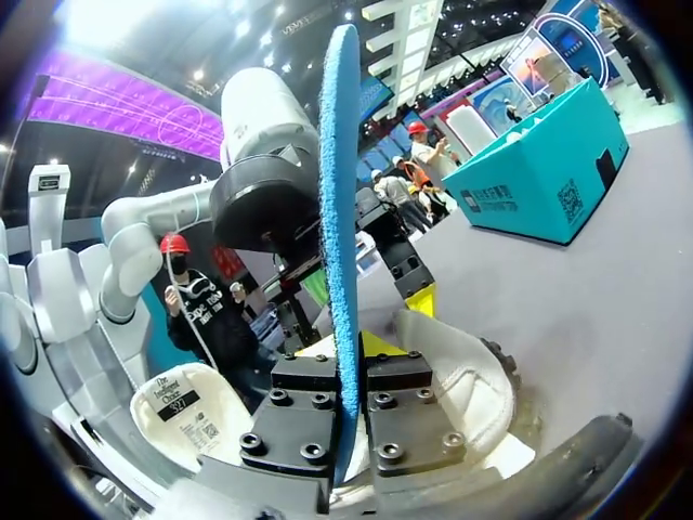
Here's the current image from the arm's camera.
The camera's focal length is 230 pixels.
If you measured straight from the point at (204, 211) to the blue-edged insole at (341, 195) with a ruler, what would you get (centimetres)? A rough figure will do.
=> 60
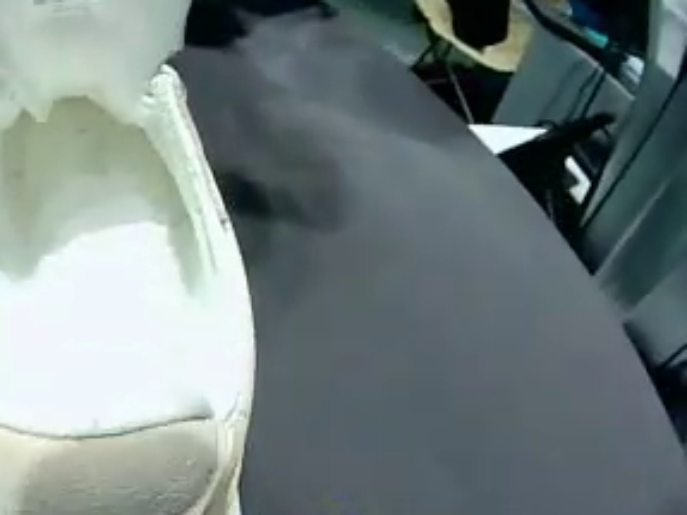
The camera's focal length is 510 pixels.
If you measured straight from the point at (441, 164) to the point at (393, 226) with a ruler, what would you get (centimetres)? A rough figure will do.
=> 9
